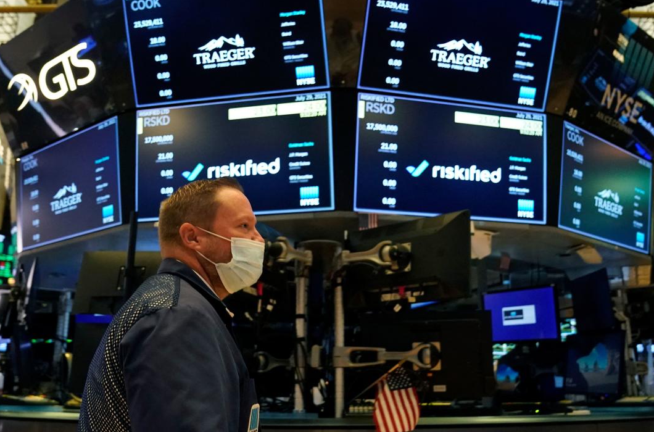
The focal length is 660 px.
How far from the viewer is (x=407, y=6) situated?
482 cm

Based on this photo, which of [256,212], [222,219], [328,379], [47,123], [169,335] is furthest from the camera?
[47,123]

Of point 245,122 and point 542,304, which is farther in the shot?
point 542,304

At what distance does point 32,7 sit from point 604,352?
28.4ft

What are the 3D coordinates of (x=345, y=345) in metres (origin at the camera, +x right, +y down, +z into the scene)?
(0.11, 0.80, 4.10)

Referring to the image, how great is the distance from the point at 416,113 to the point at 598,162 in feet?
5.85

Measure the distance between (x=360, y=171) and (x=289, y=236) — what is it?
0.88 m

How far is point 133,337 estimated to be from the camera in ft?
4.11

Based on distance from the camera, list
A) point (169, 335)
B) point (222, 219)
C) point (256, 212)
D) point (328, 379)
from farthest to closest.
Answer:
1. point (256, 212)
2. point (328, 379)
3. point (222, 219)
4. point (169, 335)

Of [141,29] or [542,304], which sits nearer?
[141,29]

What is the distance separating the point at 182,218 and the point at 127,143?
12.9 ft

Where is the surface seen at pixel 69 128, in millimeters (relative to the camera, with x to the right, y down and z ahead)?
(-2232, -757, 5721)

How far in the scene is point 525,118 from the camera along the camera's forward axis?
5209 mm

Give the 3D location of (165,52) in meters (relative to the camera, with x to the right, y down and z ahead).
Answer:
(-1.25, -1.26, 5.10)

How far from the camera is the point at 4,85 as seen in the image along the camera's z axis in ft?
20.2

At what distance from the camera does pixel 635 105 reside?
5.82 m

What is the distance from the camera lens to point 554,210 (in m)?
5.23

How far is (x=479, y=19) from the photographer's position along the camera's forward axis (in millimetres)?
4993

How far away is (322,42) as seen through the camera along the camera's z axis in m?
4.78

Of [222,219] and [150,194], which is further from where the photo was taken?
[150,194]

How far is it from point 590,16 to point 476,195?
69.0 inches

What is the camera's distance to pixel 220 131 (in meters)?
5.03

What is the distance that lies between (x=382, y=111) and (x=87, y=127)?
8.32 feet
